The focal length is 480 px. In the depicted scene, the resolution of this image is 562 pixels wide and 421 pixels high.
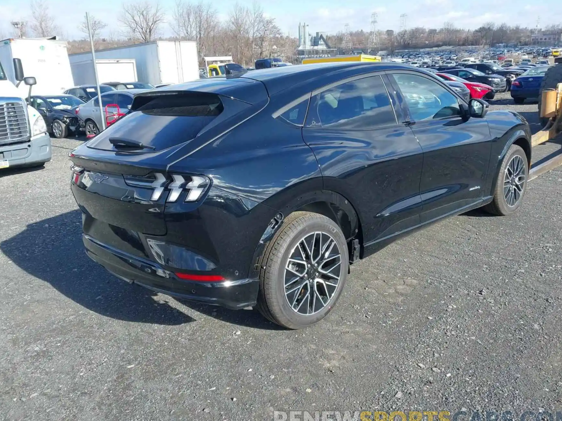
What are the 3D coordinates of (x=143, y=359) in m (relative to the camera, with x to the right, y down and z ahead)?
(-0.90, 0.98, 3.15)

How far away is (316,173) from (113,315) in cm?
193

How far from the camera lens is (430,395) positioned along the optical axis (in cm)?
270

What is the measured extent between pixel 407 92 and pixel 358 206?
1.27 m

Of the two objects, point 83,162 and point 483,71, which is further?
point 483,71

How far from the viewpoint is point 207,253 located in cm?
289

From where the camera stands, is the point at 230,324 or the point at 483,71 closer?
the point at 230,324

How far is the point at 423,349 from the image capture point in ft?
10.3

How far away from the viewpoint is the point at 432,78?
4492mm

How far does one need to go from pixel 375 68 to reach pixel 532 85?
56.0 ft

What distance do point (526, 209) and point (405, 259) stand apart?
7.30 feet

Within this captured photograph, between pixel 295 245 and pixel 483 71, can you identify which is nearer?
pixel 295 245

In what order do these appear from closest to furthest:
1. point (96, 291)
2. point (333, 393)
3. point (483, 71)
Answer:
point (333, 393) < point (96, 291) < point (483, 71)

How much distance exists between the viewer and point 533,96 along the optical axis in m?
18.5

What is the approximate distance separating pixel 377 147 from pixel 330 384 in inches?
70.8

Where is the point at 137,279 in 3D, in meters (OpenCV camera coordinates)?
(-0.96, 0.46, 3.23)

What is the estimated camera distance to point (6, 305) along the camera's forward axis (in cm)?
395

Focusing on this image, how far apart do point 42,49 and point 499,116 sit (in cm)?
2147

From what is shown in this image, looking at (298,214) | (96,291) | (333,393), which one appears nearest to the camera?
(333,393)

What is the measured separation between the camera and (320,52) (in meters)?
53.0

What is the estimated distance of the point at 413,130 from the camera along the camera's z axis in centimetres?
404

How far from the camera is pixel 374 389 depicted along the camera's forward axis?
2.77 m

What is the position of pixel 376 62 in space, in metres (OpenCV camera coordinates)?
(0.80, -1.24, 4.06)
